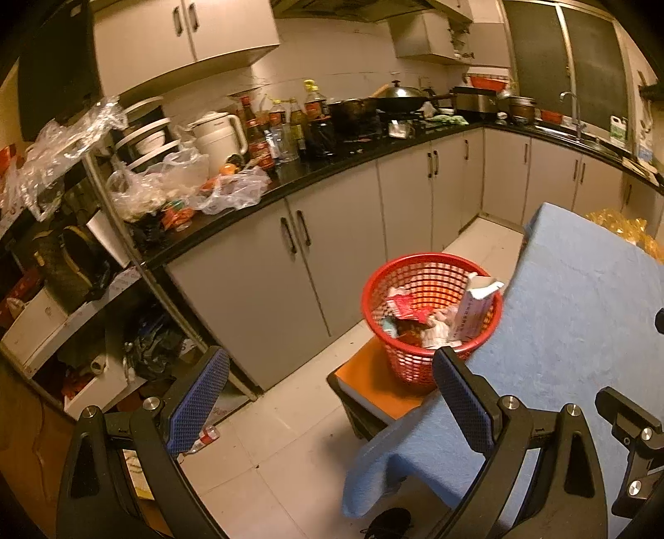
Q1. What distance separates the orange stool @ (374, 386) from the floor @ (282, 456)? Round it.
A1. I get 66 centimetres.

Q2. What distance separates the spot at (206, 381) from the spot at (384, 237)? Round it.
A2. I get 102 centimetres.

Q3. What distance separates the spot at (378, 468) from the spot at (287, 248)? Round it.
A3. I get 66 centimetres.

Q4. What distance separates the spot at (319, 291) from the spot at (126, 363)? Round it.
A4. I get 75 centimetres.

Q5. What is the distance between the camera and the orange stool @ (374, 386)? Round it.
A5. Around 42 centimetres.

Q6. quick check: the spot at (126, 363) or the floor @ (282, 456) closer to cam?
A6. I'd say the spot at (126, 363).

